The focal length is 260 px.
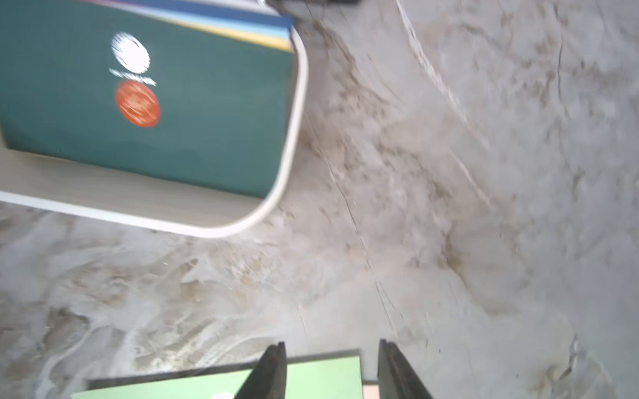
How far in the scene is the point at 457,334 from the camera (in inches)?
8.63

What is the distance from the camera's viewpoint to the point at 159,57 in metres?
0.187

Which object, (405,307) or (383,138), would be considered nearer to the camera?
(405,307)

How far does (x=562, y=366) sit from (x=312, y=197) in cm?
26.6

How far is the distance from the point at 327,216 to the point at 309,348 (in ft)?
0.346

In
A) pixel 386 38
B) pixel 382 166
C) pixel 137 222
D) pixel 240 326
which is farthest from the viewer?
pixel 386 38

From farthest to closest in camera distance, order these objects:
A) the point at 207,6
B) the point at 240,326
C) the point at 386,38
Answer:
the point at 386,38, the point at 240,326, the point at 207,6

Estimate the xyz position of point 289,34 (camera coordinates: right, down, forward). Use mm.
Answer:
(-20, -108, 187)

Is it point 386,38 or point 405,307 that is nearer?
point 405,307

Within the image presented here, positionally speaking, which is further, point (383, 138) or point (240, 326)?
point (383, 138)

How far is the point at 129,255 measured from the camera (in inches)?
8.88

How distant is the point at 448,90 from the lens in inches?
10.30

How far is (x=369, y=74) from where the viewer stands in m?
0.262

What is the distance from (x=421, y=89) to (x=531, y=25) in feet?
0.494

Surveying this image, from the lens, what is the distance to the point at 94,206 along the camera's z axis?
0.170m

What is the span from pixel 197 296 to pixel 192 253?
3.4 centimetres

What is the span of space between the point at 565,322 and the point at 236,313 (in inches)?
11.70

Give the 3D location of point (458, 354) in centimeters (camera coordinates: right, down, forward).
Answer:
(12.2, 12.7, 21.6)

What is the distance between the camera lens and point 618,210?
24.3cm

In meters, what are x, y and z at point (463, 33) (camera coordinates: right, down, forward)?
(0.154, -0.165, 0.274)

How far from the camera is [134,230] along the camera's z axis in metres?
0.230

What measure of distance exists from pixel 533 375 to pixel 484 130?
21.5 centimetres

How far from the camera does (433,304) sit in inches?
8.79
